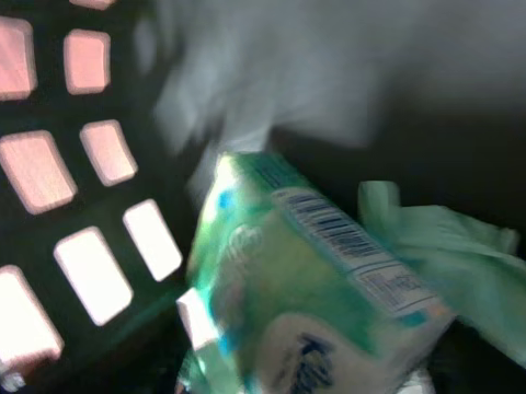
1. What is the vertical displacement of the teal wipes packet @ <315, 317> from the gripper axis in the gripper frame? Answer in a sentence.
The teal wipes packet @ <315, 317> is 1.8 centimetres up.
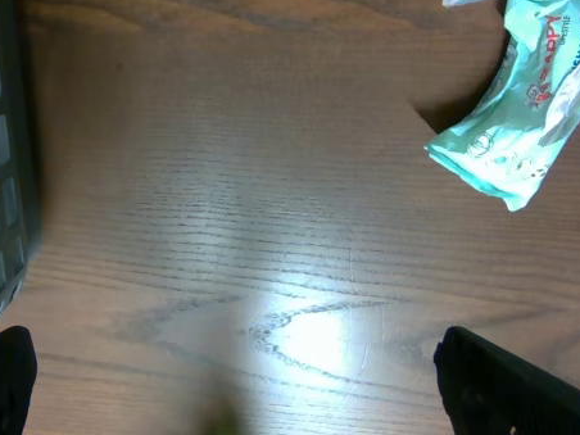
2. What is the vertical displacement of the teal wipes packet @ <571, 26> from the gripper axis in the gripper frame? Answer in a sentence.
The teal wipes packet @ <571, 26> is 6.2 centimetres up.
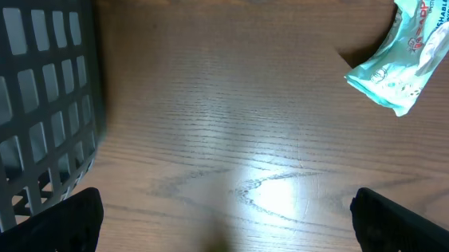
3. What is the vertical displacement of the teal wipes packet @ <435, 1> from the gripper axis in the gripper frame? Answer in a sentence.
The teal wipes packet @ <435, 1> is 6.2 centimetres up.
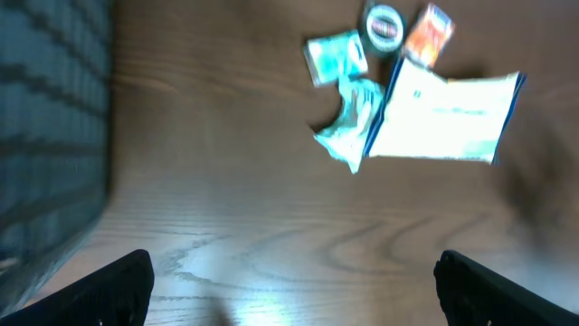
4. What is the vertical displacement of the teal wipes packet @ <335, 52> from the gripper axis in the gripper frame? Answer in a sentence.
The teal wipes packet @ <335, 52> is 3.4 centimetres up.
